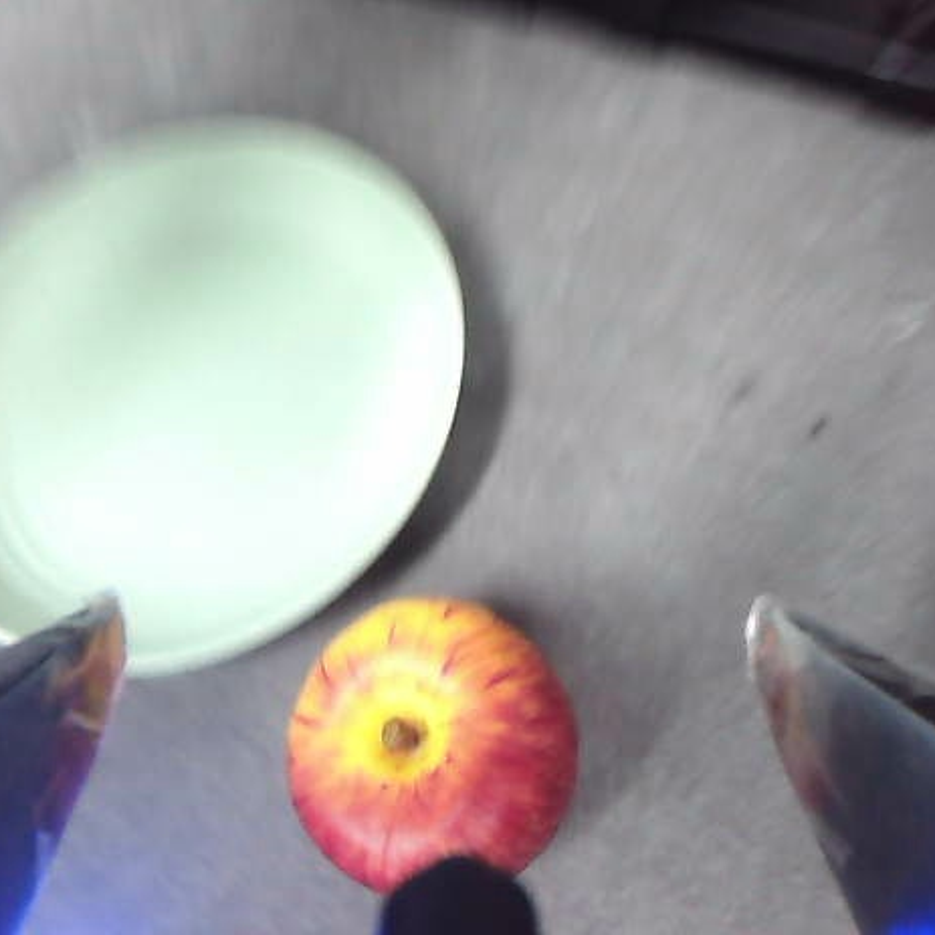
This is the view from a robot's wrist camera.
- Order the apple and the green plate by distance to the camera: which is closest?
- the apple
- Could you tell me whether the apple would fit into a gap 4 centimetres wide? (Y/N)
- N
